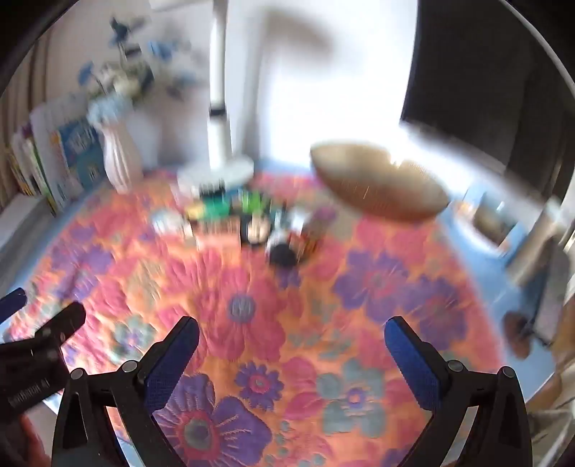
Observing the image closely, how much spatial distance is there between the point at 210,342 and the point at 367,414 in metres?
0.15

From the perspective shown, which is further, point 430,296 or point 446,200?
point 446,200

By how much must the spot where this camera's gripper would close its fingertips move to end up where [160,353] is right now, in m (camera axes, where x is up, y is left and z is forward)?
(-0.002, 0.051, -0.060)

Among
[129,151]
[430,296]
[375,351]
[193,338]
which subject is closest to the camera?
[193,338]

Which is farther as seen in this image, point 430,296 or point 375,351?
point 430,296

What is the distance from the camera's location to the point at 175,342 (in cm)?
7.9

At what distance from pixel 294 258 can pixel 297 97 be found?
36.5 centimetres

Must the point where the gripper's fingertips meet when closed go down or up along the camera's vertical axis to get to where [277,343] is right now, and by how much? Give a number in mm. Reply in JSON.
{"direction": "down", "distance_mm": 45}

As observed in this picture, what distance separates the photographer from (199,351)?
0.17 metres

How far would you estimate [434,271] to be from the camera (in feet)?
0.89

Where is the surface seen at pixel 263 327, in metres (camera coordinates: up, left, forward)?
(-0.069, 0.025, 0.199)

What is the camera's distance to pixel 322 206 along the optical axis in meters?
0.36

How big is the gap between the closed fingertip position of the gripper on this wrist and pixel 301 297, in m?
0.10

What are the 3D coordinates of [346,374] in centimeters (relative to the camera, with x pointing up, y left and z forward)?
(-10.6, -5.0, 17.0)

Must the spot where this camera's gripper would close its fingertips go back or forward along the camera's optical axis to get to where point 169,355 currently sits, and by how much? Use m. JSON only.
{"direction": "back", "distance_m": 0.057}

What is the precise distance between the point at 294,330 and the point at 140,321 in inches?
6.27

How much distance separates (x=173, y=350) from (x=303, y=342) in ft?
0.45

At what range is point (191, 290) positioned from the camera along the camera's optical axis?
0.723 ft

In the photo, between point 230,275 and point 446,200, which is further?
point 446,200

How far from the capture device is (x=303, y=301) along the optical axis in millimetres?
225

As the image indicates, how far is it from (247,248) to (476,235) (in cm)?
41.2

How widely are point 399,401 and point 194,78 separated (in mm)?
622

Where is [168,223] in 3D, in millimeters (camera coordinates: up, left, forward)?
(45, 181, 295)

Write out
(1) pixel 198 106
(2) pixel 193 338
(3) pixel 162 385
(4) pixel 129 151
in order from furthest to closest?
(1) pixel 198 106 → (4) pixel 129 151 → (2) pixel 193 338 → (3) pixel 162 385

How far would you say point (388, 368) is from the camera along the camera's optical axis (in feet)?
0.57

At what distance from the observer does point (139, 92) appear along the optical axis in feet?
0.89

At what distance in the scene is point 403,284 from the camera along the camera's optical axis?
0.819ft
